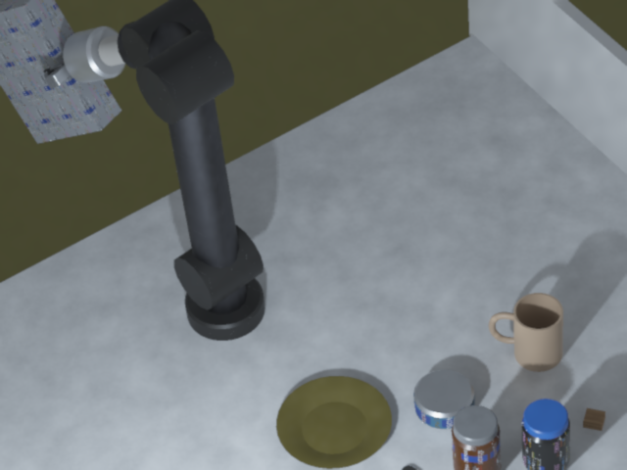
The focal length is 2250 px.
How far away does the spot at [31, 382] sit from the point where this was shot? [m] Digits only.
3.26
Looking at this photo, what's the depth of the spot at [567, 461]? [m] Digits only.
3.07
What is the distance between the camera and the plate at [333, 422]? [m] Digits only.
3.16
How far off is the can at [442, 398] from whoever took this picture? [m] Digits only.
3.14
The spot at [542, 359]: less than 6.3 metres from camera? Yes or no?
yes
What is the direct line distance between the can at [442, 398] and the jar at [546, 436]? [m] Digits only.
0.19
